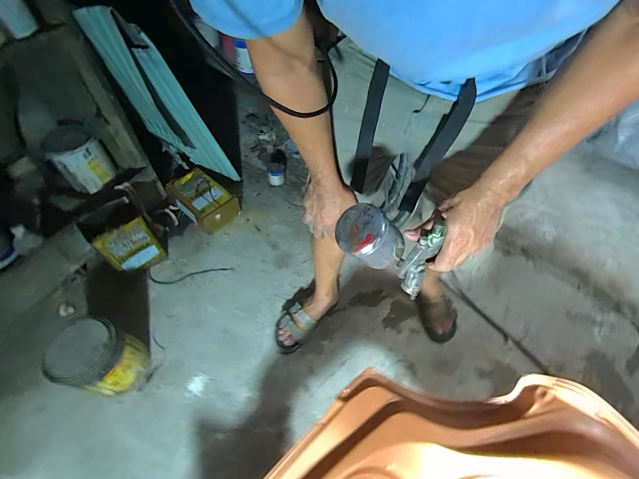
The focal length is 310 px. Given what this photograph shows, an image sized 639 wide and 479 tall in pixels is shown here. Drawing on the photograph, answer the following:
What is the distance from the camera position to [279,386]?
92.5 cm

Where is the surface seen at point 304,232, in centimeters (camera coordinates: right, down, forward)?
(-5.7, -2.9, 120.4)

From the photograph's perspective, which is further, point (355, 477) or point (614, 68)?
point (355, 477)

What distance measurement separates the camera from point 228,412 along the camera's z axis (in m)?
0.883

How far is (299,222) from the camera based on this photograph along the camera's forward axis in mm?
1265

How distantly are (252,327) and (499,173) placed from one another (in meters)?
0.862

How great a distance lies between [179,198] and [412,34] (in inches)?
45.59

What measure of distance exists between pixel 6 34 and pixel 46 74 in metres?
0.136

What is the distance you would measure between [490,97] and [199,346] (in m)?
0.989

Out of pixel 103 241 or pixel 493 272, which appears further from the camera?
pixel 493 272

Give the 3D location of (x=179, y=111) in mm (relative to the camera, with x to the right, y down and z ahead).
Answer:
(-462, -421, 1021)

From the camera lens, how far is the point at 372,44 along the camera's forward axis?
0.327 m

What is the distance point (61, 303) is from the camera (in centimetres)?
101.9

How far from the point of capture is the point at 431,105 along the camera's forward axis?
1.576 ft

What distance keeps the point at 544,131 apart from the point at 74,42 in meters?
1.132

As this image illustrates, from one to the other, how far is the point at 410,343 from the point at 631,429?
0.533 meters

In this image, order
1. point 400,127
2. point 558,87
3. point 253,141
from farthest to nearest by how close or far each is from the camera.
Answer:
point 253,141 → point 400,127 → point 558,87

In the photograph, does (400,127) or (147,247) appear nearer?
(400,127)

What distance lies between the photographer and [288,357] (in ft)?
3.201

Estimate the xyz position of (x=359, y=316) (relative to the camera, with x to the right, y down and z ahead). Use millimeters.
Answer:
(138, 264, 1061)

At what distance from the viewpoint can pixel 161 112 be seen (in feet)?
3.363

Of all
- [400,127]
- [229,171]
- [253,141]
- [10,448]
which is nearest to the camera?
[400,127]

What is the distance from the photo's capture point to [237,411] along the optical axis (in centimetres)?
88.5
